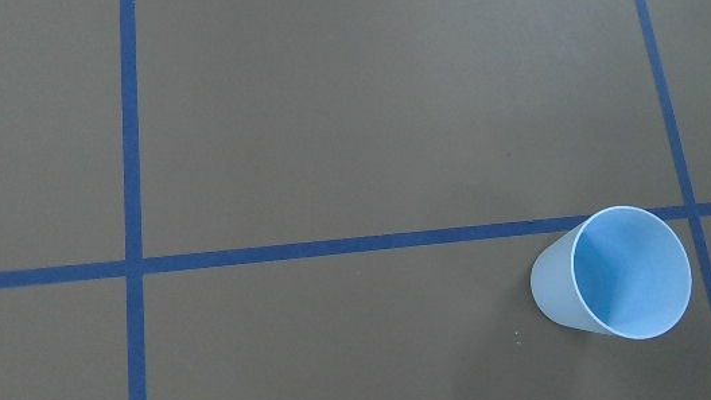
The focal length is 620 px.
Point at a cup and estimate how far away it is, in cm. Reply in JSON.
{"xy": [616, 278], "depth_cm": 43.5}
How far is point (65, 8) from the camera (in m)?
0.432
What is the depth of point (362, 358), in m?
0.409
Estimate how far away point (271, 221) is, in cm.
42.0
